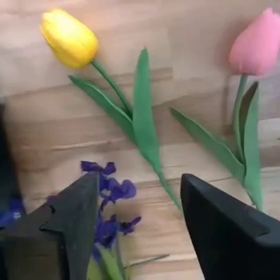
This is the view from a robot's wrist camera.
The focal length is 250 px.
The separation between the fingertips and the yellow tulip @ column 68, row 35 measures 13.1 cm.
